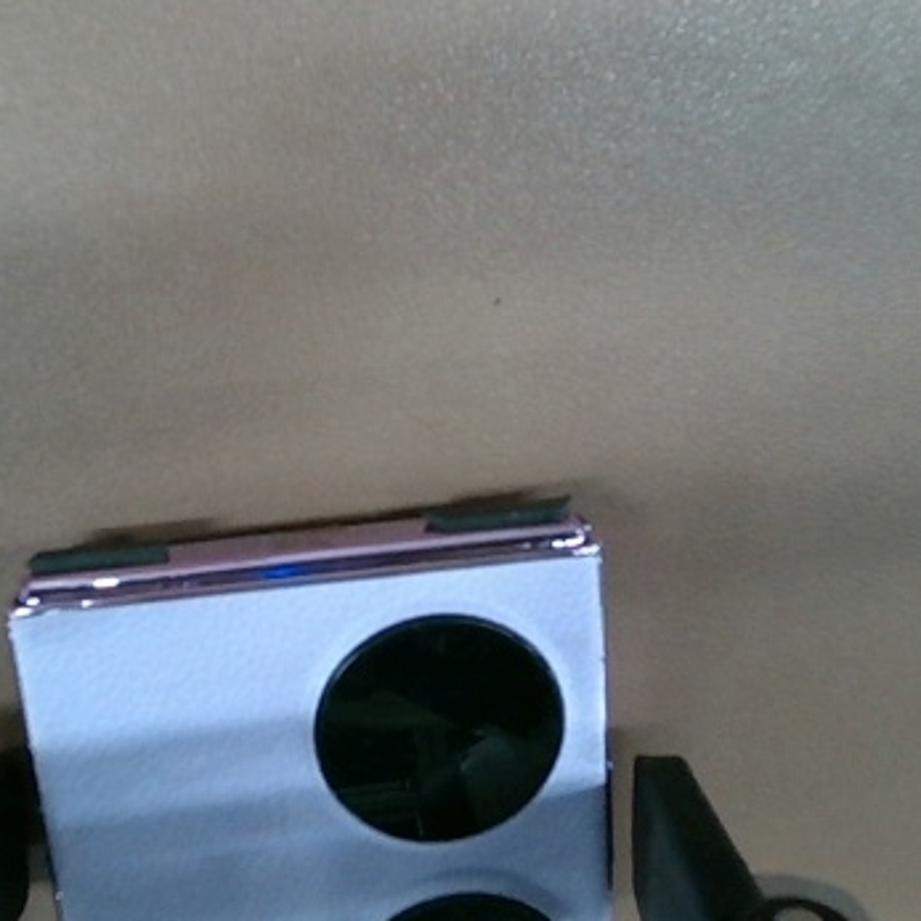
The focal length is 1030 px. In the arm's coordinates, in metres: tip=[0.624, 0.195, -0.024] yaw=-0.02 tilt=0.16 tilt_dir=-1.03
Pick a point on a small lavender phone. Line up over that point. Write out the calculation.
Small lavender phone: pixel (181, 802)
Going straight down, the gripper lands at: (333, 780)
Error right in the image ≈ -0.019 m
Error up in the image ≈ 0.017 m (measured in the arm's xy plane; from this camera angle, the point appears below the landing spot)
Image right, in the arm's axes = (cos(yaw), sin(yaw)) = (cos(-0.02), sin(-0.02)) = (1.000, -0.020)
Image up, in the arm's axes = (-sin(yaw), cos(yaw)) = (0.020, 1.000)
Move = error right * image right + error up * image up = -0.019 * (1.000, -0.020) + 0.017 * (0.020, 1.000) = (-0.019, 0.017) m
Target = tip + move = (0.624, 0.195) + (-0.019, 0.017) = (0.605, 0.212) m
Length of the move = sqrt((-0.019)^2 + 0.017^2) = 0.025 m
Lined up to begin with (within 0.02 m)? 0.025 >= 0.02, so no
